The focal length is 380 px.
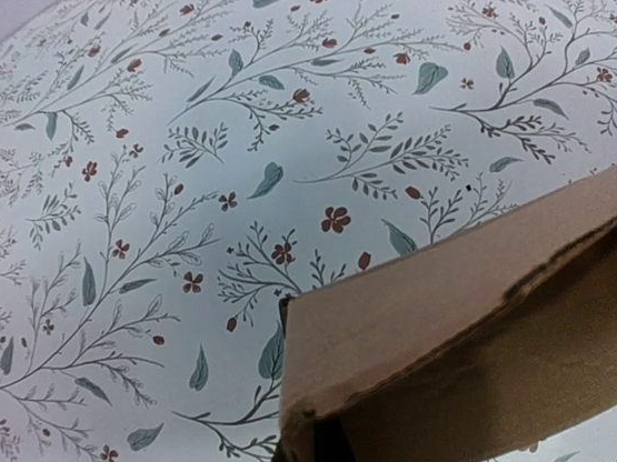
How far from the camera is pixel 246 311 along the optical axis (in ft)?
0.689

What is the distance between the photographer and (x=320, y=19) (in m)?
0.270

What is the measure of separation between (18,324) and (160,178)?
17.1cm

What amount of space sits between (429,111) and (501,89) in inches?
2.30

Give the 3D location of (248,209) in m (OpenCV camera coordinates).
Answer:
(-0.037, -0.013, 0.229)

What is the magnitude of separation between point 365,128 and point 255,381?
6.54 inches

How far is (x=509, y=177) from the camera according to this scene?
207 millimetres

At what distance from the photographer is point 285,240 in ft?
0.718

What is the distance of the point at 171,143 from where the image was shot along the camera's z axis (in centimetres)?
25.5

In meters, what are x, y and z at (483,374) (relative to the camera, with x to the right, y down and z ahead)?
(0.044, 0.036, 0.084)

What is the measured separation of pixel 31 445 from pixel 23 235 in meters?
0.171

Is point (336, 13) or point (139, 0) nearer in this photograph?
point (336, 13)

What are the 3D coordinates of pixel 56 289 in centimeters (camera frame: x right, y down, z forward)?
(-18.8, 4.4, 23.8)

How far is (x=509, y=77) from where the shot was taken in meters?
0.228

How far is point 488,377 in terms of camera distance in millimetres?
84

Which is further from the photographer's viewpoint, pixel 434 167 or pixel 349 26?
pixel 349 26

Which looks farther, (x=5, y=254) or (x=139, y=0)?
(x=139, y=0)

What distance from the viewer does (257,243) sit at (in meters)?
0.221

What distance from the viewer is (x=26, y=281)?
245 mm

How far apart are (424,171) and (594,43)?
0.676 ft

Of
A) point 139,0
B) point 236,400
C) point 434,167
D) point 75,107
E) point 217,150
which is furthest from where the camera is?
point 139,0

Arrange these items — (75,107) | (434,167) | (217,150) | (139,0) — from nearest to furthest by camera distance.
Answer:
(434,167) → (217,150) → (75,107) → (139,0)

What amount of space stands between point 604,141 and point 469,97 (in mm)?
104
